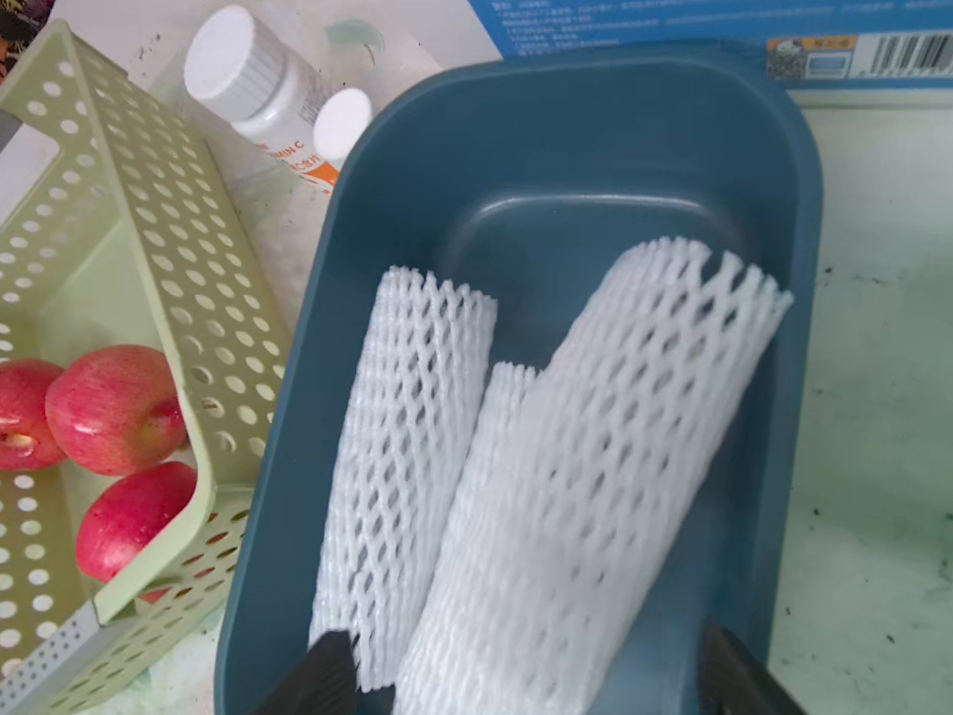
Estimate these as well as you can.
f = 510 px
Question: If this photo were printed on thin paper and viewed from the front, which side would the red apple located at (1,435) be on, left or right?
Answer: left

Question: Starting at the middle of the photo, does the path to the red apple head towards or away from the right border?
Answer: away from

